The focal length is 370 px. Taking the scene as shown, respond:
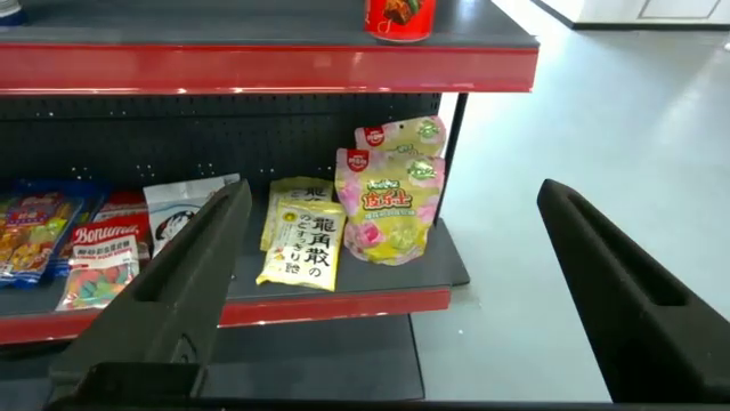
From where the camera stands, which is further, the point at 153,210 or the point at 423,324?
the point at 423,324

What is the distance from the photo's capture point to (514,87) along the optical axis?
1.179 feet

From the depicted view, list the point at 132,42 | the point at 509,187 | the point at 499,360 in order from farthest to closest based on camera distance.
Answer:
1. the point at 509,187
2. the point at 499,360
3. the point at 132,42

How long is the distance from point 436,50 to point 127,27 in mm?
272

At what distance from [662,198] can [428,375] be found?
4.954 ft

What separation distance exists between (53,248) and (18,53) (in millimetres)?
468

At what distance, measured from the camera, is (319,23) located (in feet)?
1.185

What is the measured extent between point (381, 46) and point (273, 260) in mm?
428

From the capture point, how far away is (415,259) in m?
0.711

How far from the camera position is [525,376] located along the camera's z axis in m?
1.074

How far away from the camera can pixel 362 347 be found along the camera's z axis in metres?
1.013

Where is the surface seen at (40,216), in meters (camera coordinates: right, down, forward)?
(-0.589, 0.019, 0.680)

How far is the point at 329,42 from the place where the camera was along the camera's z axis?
32.1cm

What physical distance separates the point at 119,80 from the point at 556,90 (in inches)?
99.78

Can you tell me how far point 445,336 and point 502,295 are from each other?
0.268 m

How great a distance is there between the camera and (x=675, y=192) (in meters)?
1.814

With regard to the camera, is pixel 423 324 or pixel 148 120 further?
pixel 423 324

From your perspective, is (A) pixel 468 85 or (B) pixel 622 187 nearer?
(A) pixel 468 85

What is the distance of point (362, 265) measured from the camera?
0.688 m

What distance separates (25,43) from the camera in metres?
0.294

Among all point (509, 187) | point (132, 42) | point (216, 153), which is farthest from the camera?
point (509, 187)

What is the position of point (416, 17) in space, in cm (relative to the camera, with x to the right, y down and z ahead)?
(4.4, -15.9, 31.9)

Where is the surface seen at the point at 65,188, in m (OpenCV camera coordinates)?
(-0.584, -0.033, 0.730)
